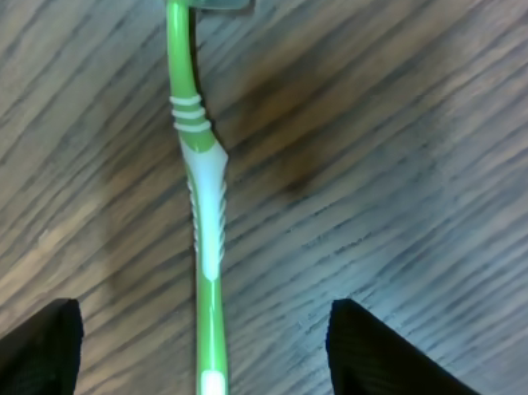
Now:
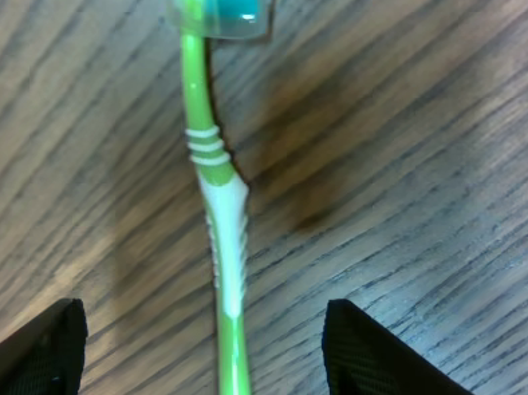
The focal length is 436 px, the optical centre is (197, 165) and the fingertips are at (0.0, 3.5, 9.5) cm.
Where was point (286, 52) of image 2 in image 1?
[267, 25]
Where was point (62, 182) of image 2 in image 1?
[46, 148]
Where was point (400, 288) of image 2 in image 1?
[368, 254]
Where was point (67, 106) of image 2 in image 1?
[53, 73]
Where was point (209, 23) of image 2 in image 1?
out of view
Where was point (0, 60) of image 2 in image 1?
out of view
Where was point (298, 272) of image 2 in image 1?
[273, 238]
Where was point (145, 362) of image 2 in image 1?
[127, 323]
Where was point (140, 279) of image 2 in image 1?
[122, 244]
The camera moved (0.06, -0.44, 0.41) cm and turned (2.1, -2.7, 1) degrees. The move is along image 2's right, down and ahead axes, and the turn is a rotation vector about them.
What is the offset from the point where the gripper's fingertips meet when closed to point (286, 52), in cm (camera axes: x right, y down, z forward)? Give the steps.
Match in image 1: (267, 25)
Lens distortion: small, but the parallax is too slight for a reliable depth
Estimated depth ~ 10.9 cm
Right of the camera = (x - centre x) * depth / focal length = (286 - 197) * 10.9 / 436 = 2.2 cm
Down from the camera = (y - centre y) * depth / focal length = (52 - 165) * 10.9 / 436 = -2.8 cm
From the fingertips = (right, down, depth) - fingertips = (2.2, -2.8, 10.9) - (0.0, 3.5, 9.5) = (2.2, -6.3, 1.4) cm
Between the fingers? no
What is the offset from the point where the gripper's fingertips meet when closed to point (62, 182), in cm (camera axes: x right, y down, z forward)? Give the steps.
Match in image 1: (46, 148)
Lens distortion: small, but the parallax is too slight for a reliable depth
Estimated depth ~ 12.7 cm
Right of the camera = (x - centre x) * depth / focal length = (62 - 197) * 12.7 / 436 = -3.9 cm
Down from the camera = (y - centre y) * depth / focal length = (182 - 165) * 12.7 / 436 = 0.5 cm
From the fingertips = (right, down, depth) - fingertips = (-3.9, 0.5, 12.7) - (0.0, 3.5, 9.5) = (-3.9, -3.0, 3.2) cm
Between the fingers? no
